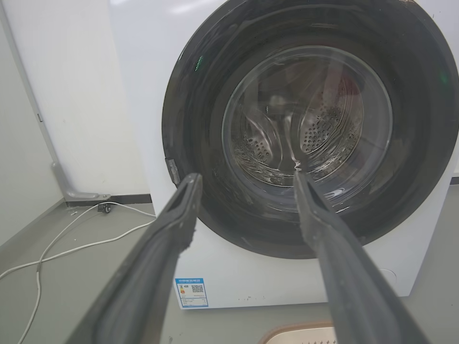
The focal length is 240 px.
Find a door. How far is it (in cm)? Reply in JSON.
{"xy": [247, 177], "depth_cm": 49.7}
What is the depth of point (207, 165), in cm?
42.5
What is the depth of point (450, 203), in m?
1.010
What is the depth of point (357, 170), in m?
0.483
